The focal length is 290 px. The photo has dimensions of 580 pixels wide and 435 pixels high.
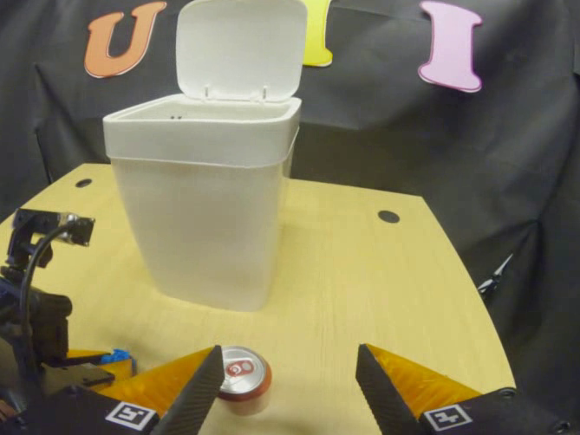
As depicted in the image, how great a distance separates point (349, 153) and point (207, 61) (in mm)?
451

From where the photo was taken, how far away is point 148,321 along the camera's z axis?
0.328 m

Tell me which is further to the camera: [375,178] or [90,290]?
[375,178]

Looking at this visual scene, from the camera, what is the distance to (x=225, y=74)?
34.5 centimetres

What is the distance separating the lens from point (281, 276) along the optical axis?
1.447ft

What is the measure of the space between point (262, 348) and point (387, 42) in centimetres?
73.3

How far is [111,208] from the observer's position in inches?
21.51

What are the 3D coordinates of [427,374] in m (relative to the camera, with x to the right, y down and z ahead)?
(0.064, 0.082, 0.096)

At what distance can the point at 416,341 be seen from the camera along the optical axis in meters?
0.336

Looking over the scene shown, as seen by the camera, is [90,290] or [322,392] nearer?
[322,392]

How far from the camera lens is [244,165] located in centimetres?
23.7

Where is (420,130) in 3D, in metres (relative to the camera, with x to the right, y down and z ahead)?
(0.326, -0.252, 0.607)

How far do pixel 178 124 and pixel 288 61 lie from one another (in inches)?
8.27

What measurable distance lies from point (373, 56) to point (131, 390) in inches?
28.65

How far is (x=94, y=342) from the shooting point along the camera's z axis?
273 mm

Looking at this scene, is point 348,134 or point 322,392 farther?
point 348,134

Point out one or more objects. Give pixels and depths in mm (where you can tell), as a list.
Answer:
- round-edged table (361, 291): 422 mm
- can (243, 373): 192 mm
- bin (209, 204): 264 mm
- paper (116, 356)

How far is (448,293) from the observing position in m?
0.423
